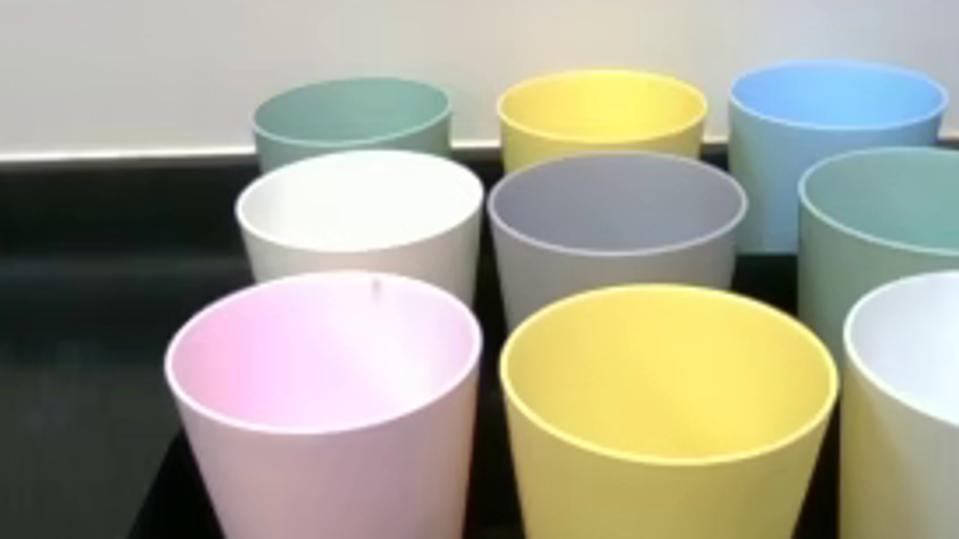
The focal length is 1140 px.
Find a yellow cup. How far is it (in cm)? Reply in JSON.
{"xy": [673, 386], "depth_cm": 29.8}
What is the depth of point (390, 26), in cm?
47.3
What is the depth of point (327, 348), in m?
0.305
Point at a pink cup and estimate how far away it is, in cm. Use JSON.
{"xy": [323, 362], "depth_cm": 30.7}
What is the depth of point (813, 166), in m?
0.370
